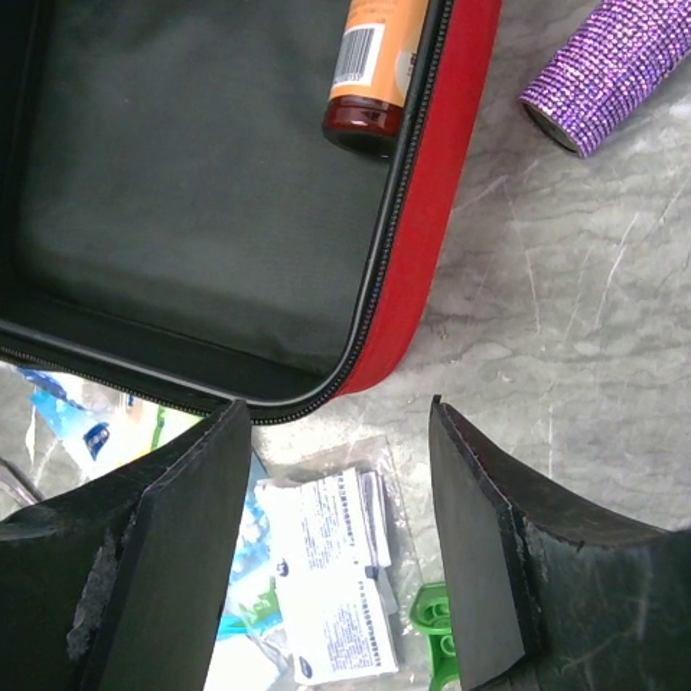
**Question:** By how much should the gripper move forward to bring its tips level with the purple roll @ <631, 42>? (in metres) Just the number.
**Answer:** 0.129

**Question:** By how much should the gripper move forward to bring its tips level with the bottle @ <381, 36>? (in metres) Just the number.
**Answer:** 0.138

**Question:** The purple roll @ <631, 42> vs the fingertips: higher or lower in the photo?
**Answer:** higher

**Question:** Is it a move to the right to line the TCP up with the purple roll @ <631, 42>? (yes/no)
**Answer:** yes

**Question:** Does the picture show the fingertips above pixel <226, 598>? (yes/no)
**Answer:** yes

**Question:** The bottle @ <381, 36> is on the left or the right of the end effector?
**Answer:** right

